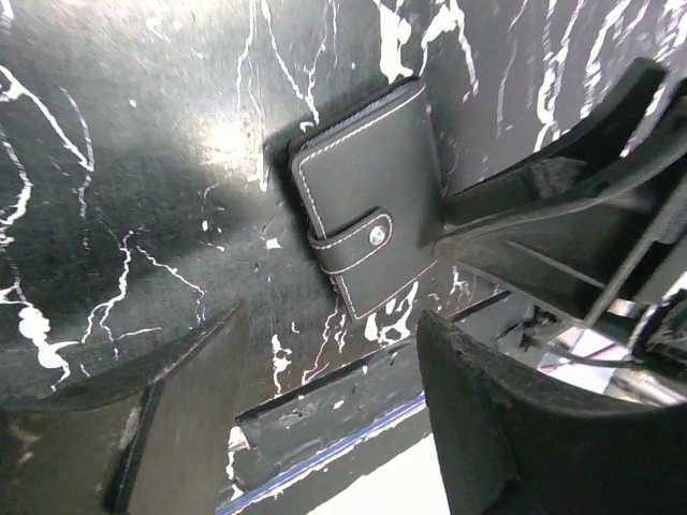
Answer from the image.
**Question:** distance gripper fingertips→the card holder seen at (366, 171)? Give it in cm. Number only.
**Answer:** 7.5

